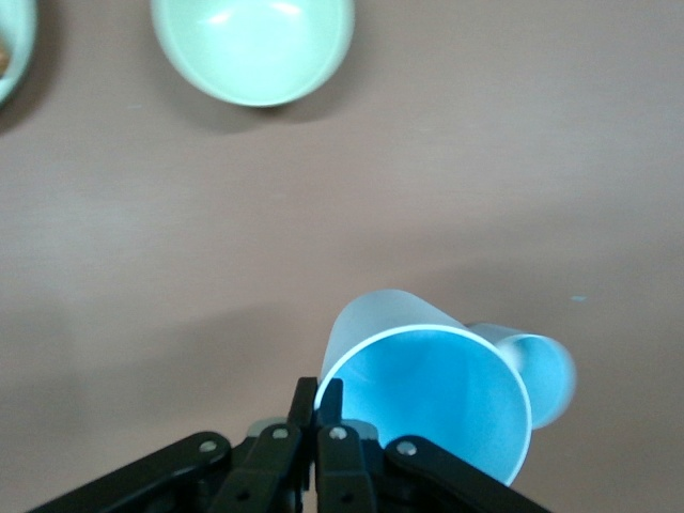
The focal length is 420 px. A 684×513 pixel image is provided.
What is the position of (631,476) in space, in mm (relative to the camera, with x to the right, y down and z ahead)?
(300, 226, 432)

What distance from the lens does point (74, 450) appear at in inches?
14.09

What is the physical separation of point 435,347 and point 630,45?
1.217 feet

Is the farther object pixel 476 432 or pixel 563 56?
pixel 563 56

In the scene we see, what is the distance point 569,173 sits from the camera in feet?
1.288

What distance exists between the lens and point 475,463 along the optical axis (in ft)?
0.532

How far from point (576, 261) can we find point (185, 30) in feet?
1.309

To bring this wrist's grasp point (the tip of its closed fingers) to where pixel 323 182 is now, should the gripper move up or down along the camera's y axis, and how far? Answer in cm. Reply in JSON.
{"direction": "up", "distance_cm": 13.1}

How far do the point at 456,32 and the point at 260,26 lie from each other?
0.172 metres

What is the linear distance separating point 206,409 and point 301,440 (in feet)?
0.943

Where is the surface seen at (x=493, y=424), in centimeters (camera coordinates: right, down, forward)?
(5.9, 6.5, 16.3)

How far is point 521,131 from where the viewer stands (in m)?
0.383

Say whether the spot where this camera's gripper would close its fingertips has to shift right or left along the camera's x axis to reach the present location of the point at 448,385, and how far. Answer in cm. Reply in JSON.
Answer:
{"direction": "right", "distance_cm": 6.1}

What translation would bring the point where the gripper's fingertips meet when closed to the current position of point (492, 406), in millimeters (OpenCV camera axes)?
(70, -3, 3)

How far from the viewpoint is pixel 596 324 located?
1.348 ft

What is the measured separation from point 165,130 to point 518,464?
343 millimetres

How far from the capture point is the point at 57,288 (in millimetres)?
344

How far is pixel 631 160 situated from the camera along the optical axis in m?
0.399

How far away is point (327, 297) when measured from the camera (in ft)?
1.229

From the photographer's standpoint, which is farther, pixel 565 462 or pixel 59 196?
pixel 565 462

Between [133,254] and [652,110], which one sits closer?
[133,254]

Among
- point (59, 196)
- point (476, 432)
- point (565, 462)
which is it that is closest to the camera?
point (476, 432)

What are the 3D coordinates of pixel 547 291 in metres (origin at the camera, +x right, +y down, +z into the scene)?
(0.197, 0.029, 0.401)

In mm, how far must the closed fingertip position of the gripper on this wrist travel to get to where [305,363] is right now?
217

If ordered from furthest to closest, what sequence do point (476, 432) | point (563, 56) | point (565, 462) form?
point (565, 462) > point (563, 56) > point (476, 432)

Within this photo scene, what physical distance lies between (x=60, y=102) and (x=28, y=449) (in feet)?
0.965

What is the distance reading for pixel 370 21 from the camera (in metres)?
0.356
